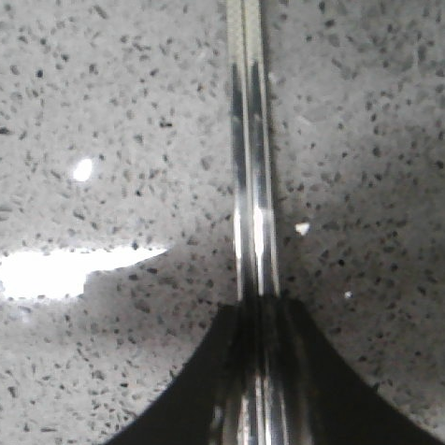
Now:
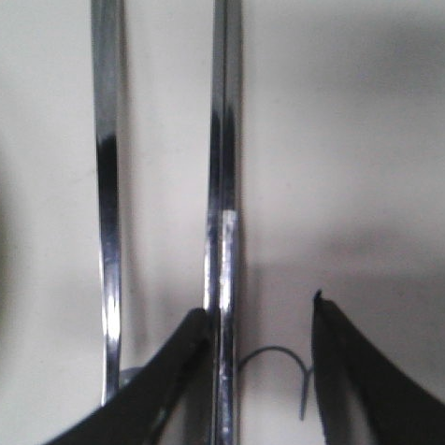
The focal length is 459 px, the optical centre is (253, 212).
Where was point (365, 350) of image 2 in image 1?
on the gripper
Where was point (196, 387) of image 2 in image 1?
on the gripper
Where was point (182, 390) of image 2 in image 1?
on the gripper
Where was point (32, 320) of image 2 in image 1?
out of view
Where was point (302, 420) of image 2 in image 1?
out of view
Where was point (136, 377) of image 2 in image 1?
on the gripper
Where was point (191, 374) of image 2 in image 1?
on the gripper
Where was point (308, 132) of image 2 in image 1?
out of view
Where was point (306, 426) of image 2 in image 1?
out of view
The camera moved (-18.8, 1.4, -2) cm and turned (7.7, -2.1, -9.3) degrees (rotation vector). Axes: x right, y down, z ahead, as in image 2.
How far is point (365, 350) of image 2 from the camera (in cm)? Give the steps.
In image 1: it moves with the camera, so can't triangulate
Depth by eye ~ 8.8 cm
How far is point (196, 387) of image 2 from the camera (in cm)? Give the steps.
In image 1: it moves with the camera, so can't triangulate
Depth by eye ~ 8.8 cm
